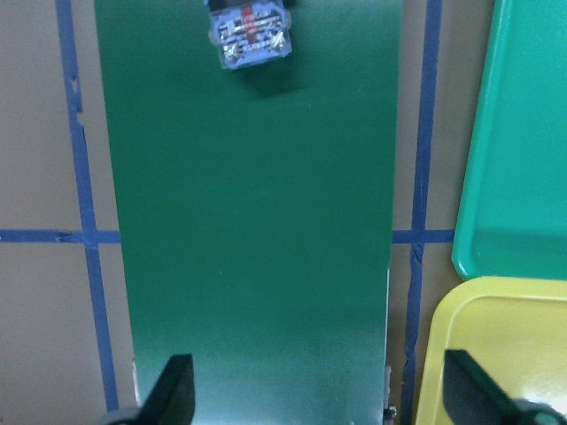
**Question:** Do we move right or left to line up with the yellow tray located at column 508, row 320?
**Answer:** In this image, the yellow tray located at column 508, row 320 sits on the gripper's right.

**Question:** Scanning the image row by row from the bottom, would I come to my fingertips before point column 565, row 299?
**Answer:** Yes.

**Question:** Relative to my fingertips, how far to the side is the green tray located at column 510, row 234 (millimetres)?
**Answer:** The off-center distance of the green tray located at column 510, row 234 from the gripper centerline is 148mm right.

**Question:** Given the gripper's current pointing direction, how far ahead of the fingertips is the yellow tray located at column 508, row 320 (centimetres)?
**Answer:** In the gripper's forward direction, the gap from the tips to the yellow tray located at column 508, row 320 measures 14.7cm.

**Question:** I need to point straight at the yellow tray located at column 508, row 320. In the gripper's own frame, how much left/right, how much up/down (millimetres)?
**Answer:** Aligning the claw with the yellow tray located at column 508, row 320 in the gripper frame takes 156mm right and 41mm down.

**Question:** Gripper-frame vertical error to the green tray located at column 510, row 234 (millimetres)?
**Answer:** The gripper's vertical error to the green tray located at column 510, row 234, expressed in its own frame, is 27mm up.

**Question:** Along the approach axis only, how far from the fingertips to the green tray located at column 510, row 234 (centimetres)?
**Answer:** To be level with the green tray located at column 510, row 234, the gripper must still advance 13.7cm.

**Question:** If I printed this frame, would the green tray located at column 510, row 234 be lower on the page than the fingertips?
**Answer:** No.

